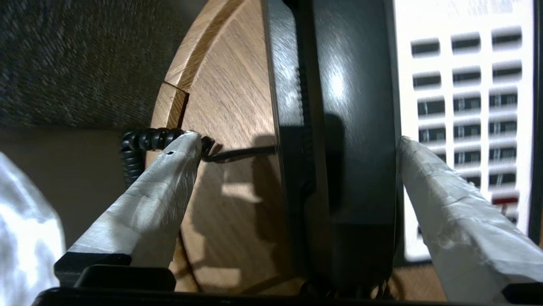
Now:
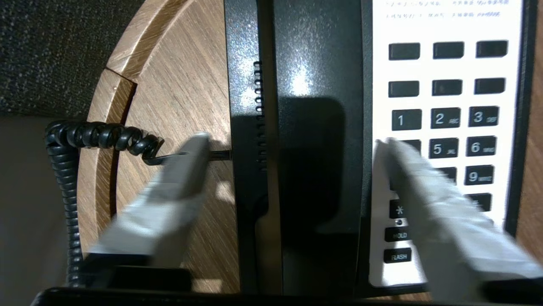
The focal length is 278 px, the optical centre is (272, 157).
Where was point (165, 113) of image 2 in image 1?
[214, 117]
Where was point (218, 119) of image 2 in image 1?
[260, 119]
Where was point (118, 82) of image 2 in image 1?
[174, 93]
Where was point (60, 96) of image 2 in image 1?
[109, 110]
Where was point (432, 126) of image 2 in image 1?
[455, 113]
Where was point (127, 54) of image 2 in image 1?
[180, 69]
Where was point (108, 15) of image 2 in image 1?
[144, 34]
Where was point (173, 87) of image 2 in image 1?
[219, 94]
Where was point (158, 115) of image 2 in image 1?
[208, 119]
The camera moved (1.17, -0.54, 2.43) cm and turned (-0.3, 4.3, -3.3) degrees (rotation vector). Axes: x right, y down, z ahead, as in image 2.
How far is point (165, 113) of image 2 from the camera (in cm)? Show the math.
Match in image 1: (214, 117)
Lens distortion: small
Corrected for the turn = (214, 117) rotated by (0.3, -4.3, 3.3) degrees = (194, 111)
Disparity in x = 194 - 165 = 29 px
Pixels from centre = 194 - 272 = -78 px
Depth = (focal length * move right - pixels from centre * move ahead) / disparity = (278 * 1.17 - (-78) * 2.43) / 29 = (325.26 - (-189.54)) / 29 = 514.8 / 29 = 17.8 cm
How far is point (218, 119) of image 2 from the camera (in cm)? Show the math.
Match in image 1: (260, 119)
Lens distortion: small
Corrected for the turn = (260, 119) rotated by (0.3, -4.3, 3.3) degrees = (241, 116)
Disparity in x = 241 - 218 = 23 px
Pixels from centre = 241 - 272 = -31 px
Depth = (focal length * move right - pixels from centre * move ahead) / disparity = (278 * 1.17 - (-31) * 2.43) / 23 = (325.26 - (-75.33)) / 23 = 400.59 / 23 = 17.4 cm
